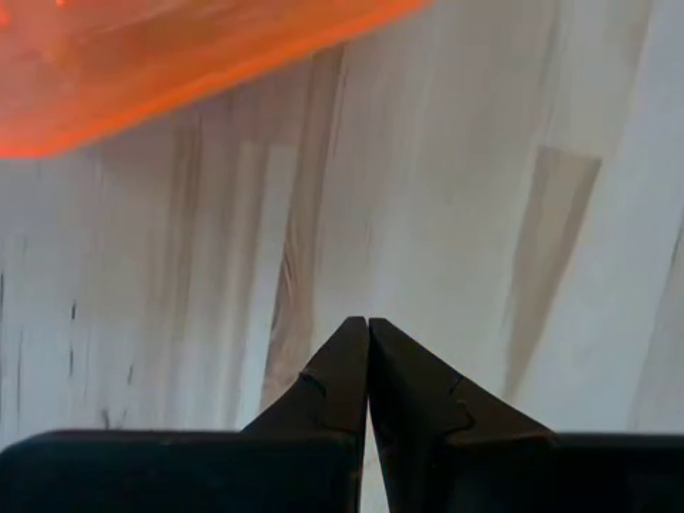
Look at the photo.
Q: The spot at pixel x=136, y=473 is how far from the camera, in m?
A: approximately 0.034 m
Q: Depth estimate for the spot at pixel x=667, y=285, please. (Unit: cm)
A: approximately 21.6 cm
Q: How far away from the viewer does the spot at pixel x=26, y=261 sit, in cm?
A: approximately 14.1 cm
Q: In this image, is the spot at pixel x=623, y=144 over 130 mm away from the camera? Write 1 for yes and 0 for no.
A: 1
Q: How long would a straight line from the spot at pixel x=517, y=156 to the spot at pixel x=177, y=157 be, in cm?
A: approximately 12.7 cm
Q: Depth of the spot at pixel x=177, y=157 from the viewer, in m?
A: approximately 0.148 m
